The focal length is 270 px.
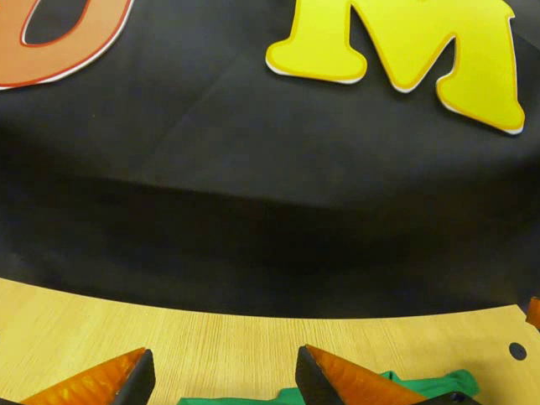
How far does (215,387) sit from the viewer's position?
0.624 feet

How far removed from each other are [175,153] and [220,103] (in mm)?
72

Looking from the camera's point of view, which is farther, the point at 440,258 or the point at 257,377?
the point at 440,258

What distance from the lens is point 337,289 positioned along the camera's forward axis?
1.058ft

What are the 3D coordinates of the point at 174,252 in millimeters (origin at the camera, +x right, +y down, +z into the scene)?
(-110, 64, 290)

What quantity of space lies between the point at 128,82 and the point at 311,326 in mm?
376

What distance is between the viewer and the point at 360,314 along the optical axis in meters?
0.338

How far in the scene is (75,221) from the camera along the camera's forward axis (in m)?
0.270

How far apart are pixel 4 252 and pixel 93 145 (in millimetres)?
284

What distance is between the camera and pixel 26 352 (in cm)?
15.6

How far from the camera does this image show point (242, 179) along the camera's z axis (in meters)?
0.270

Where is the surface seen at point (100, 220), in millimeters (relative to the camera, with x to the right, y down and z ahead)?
(-200, 18, 272)

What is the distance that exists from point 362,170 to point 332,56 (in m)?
0.140

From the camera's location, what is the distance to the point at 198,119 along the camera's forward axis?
248 mm

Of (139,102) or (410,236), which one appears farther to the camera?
(410,236)

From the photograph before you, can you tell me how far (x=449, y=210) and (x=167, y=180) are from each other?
0.348 metres

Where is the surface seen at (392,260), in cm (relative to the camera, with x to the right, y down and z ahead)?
(16.0, 7.7, 31.3)

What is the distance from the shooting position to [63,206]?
261 millimetres

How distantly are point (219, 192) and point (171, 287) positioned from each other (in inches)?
6.07

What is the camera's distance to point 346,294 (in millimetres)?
326
